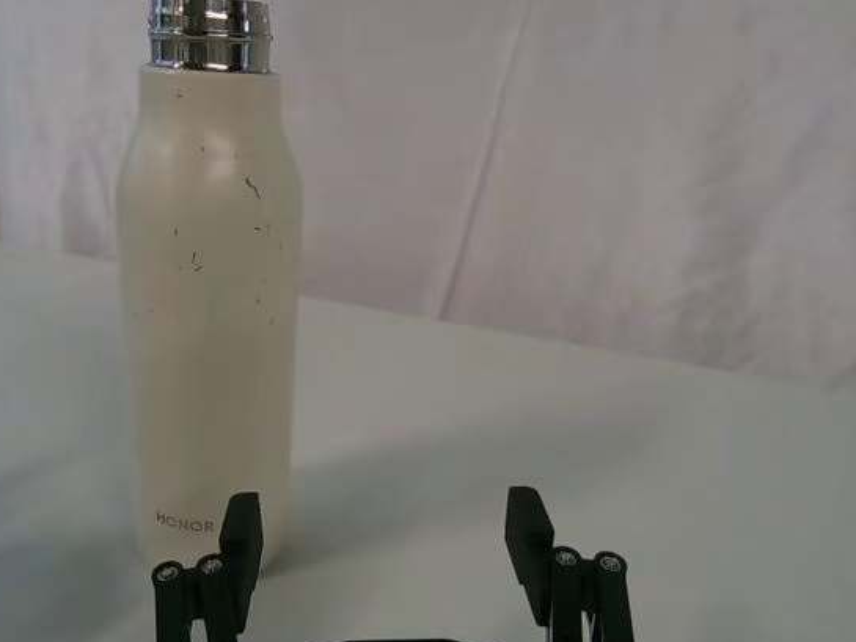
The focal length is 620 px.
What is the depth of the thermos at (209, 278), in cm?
21.1
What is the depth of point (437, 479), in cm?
34.0
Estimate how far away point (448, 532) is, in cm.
30.0
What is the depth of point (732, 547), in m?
0.306
